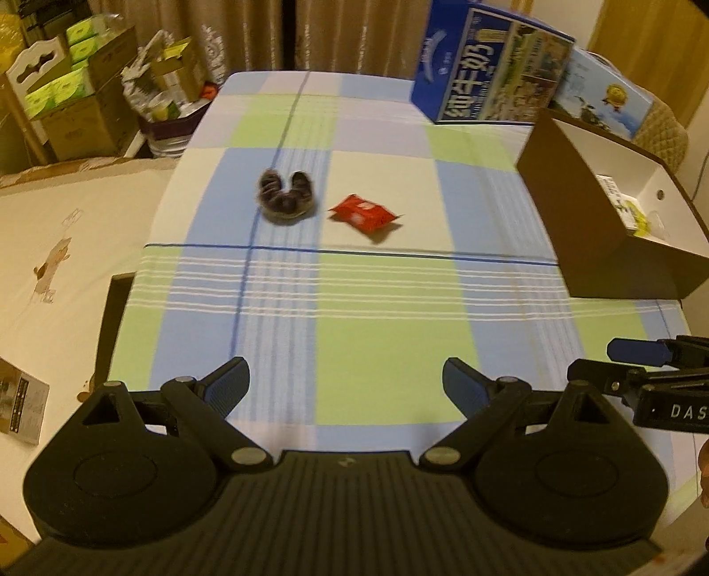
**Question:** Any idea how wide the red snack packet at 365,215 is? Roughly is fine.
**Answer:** about 0.03 metres

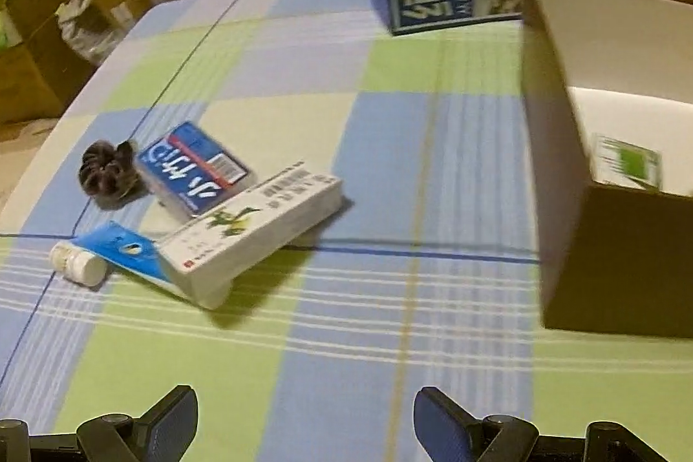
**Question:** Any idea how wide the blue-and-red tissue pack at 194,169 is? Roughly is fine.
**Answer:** about 0.06 metres

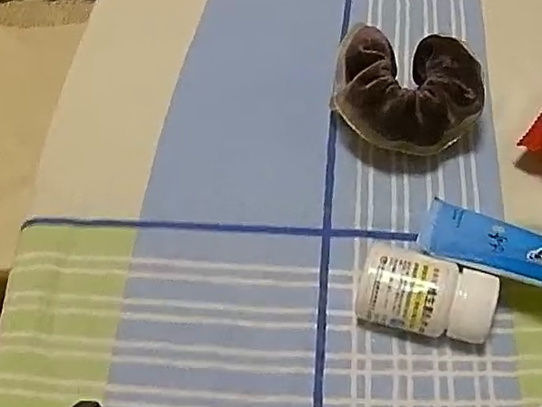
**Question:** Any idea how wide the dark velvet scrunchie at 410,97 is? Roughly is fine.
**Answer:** about 0.06 metres

